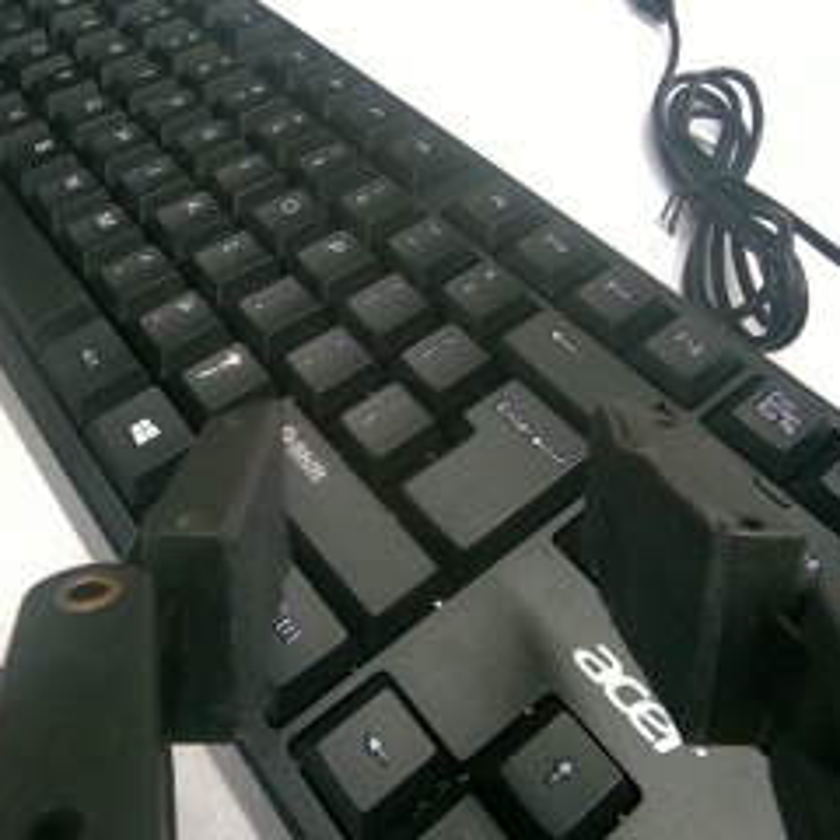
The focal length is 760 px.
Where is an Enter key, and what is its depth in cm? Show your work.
Pixel: (502, 481)
Edge pixels: (417, 535), (562, 424)
Apparent span = √((562 − 417)² + (535 − 424)²) = 183 px
True span ≈ 3.5 cm
Distance = focal length × true span ÷ apparent span = 760 × 3.5 ÷ 183 = 14.5 cm
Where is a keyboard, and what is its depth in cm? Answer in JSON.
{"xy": [218, 236], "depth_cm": 18.0}
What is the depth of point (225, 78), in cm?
21.6
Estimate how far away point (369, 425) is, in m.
0.144
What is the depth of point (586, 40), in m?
0.273
